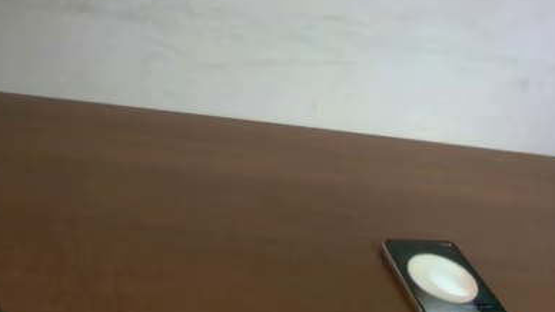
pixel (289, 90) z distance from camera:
24.3 inches
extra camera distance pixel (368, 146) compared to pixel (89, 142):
4.5 inches
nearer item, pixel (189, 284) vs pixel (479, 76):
pixel (189, 284)
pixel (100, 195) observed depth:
16.6 inches
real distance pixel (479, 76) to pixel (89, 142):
19.6 inches
